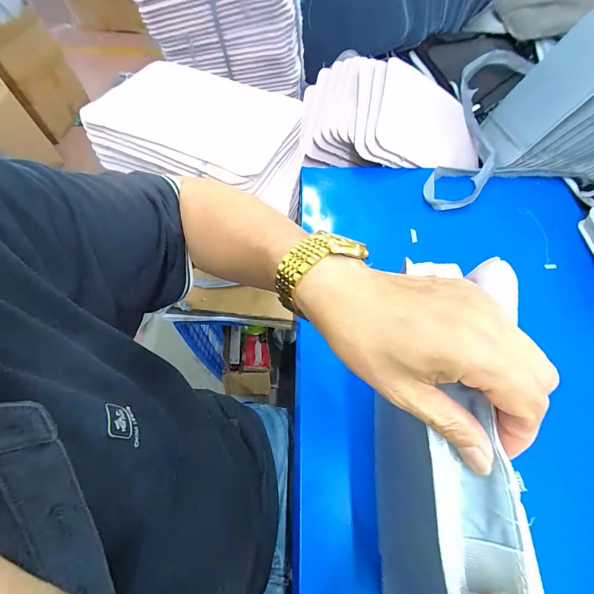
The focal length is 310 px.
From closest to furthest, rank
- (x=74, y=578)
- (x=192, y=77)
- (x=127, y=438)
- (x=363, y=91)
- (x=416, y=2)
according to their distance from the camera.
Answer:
(x=74, y=578), (x=127, y=438), (x=192, y=77), (x=363, y=91), (x=416, y=2)

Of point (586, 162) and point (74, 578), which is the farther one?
point (586, 162)

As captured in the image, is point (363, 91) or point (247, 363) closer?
point (363, 91)

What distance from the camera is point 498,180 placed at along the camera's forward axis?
63.6 cm

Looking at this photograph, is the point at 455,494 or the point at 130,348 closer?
the point at 455,494

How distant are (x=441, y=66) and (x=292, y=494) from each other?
1072 mm

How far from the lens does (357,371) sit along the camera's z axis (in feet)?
0.57

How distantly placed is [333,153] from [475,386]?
687mm

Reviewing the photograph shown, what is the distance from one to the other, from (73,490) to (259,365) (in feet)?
2.99

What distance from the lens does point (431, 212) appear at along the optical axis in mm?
638

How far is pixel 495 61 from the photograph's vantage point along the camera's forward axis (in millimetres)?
738

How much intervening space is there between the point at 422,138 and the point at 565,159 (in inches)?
10.89

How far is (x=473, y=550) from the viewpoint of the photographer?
163mm

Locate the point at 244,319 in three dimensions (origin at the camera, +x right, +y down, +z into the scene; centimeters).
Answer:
(-10.5, 4.5, 62.8)

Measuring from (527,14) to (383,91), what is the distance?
1.736 ft

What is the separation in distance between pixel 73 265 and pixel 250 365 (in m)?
0.90

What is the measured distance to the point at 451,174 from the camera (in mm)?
661

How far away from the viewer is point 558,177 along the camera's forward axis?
0.65m

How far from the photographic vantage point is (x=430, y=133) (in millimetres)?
715

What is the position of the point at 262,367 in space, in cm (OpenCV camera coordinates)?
(-11.6, 23.6, 104.8)

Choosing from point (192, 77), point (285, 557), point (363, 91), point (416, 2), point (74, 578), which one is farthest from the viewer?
point (416, 2)

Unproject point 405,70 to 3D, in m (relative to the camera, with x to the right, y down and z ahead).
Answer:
(0.236, -0.492, 0.682)

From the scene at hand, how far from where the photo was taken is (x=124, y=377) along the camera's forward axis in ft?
0.77
